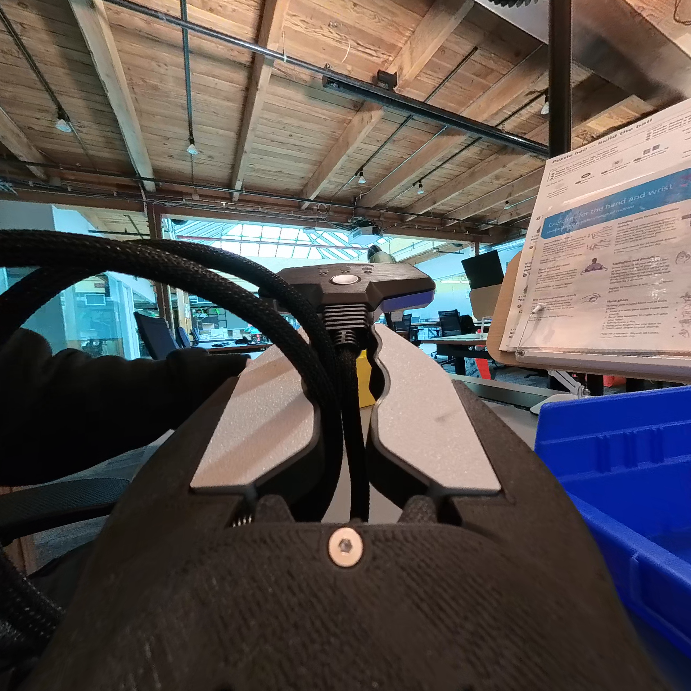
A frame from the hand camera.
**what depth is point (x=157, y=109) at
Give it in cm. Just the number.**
321.9

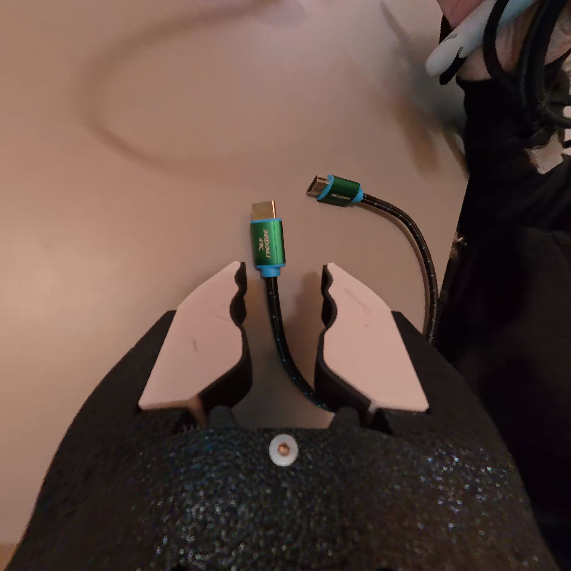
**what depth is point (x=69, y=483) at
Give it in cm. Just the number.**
4.7

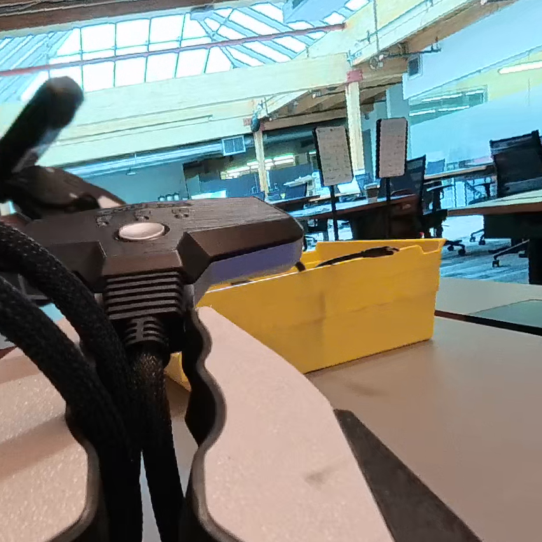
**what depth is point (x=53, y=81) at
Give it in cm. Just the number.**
38.2

